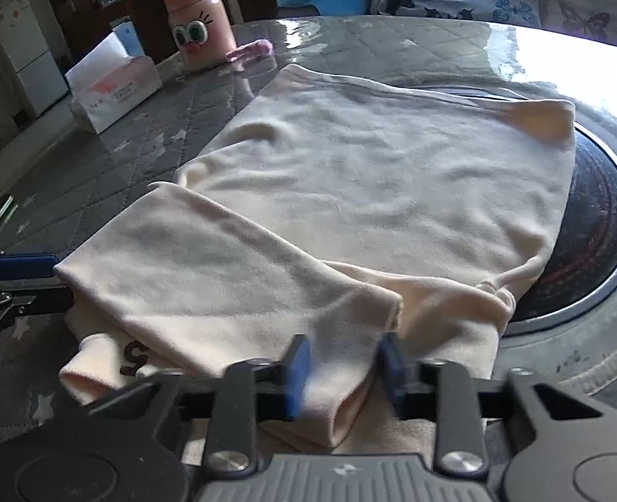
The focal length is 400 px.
In terms of distance to the camera, which is greater: the surface at (258,164) or the surface at (533,384)?
surface at (258,164)

Which sits in front relative to the camera, the cream garment at (372,178) or the surface at (242,310)?
surface at (242,310)

Quick one: the surface at (430,202) or the surface at (420,306), which is farther out from the camera?
surface at (430,202)

Could you estimate how far the surface at (55,91) is from the camera? Answer in cm.
346.7

the depth at the surface at (378,216)? Answer in cm.
23.3

What is the distance between the surface at (378,216) and the surface at (420,306), measured point to point? Answer in cm.
8.2

